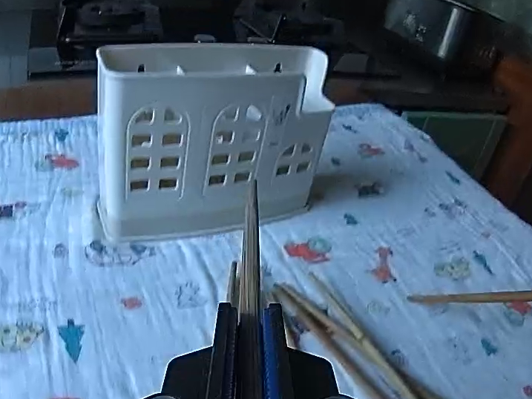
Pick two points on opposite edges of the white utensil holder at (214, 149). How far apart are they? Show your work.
Actual size ≈ 15.8 cm
Edges: (215, 45), (216, 232)
Size in pixels = √((216 − 215)² + (232 − 45)²) = 187 px
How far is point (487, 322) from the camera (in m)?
0.353
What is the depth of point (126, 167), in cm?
32.6
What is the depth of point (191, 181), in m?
0.354
